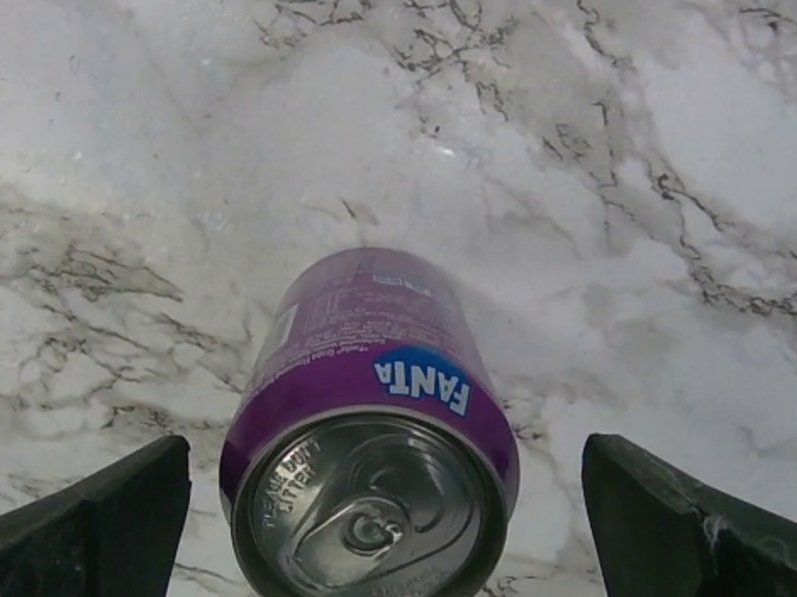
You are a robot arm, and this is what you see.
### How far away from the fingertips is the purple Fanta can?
0.9 inches

